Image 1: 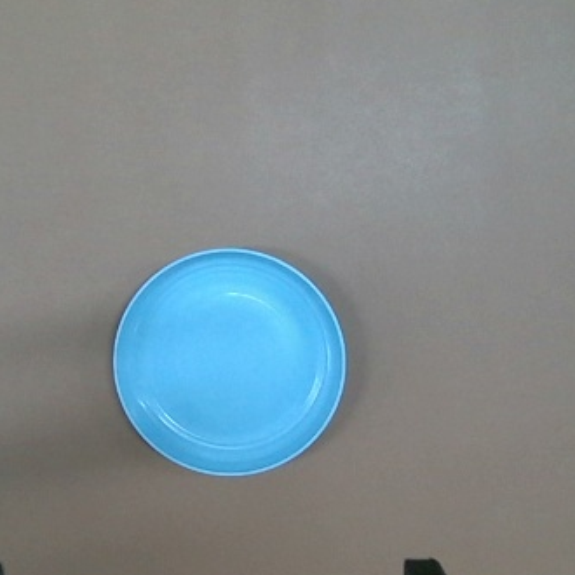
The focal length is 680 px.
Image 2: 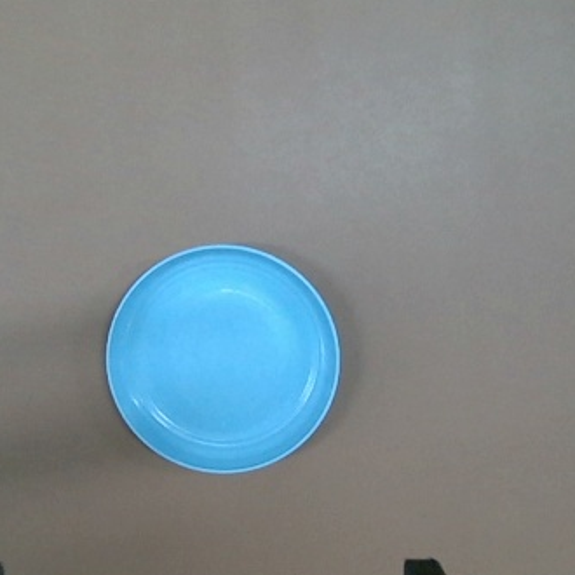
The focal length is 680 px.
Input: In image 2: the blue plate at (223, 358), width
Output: 19.9 cm
